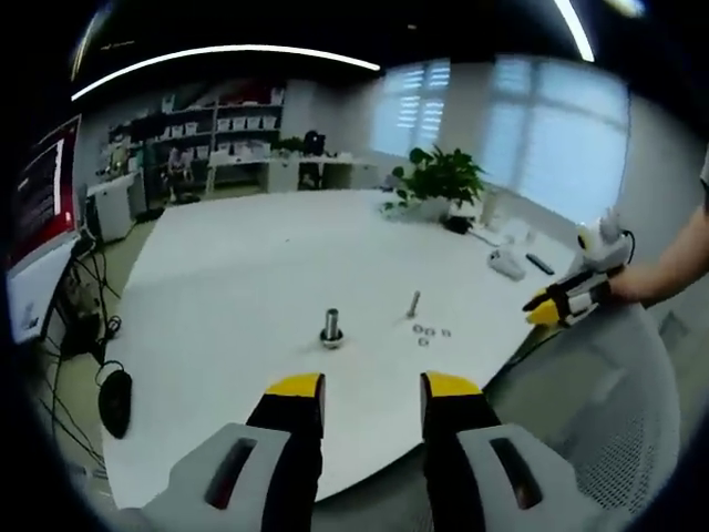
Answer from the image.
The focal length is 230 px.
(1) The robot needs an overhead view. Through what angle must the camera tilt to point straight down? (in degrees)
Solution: approx. 60°
